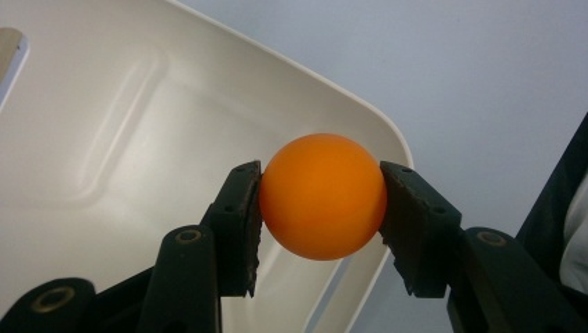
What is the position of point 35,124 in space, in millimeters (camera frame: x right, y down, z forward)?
(-207, -34, 238)

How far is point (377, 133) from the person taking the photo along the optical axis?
14.4cm

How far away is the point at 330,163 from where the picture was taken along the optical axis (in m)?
0.076

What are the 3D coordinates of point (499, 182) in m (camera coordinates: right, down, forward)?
(0.180, 0.014, 0.262)

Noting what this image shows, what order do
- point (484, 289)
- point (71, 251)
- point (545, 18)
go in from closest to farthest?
1. point (484, 289)
2. point (545, 18)
3. point (71, 251)

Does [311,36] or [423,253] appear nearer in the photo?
[423,253]

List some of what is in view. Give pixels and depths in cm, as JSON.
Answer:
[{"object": "table", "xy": [487, 63], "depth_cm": 26.0}, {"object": "ball", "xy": [322, 194], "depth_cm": 7.1}]

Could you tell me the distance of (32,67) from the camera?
0.215 m

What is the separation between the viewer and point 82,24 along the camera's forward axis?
0.743ft

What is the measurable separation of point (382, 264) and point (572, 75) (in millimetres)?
269

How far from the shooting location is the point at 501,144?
26.1 centimetres

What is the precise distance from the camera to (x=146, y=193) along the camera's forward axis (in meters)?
0.291

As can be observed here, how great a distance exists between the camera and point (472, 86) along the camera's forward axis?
26.3 centimetres

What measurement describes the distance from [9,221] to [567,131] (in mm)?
480

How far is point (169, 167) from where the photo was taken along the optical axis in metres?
0.289

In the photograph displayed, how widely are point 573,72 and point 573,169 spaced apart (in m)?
0.162

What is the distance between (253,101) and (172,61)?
0.085m

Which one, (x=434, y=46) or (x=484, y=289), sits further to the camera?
(x=434, y=46)
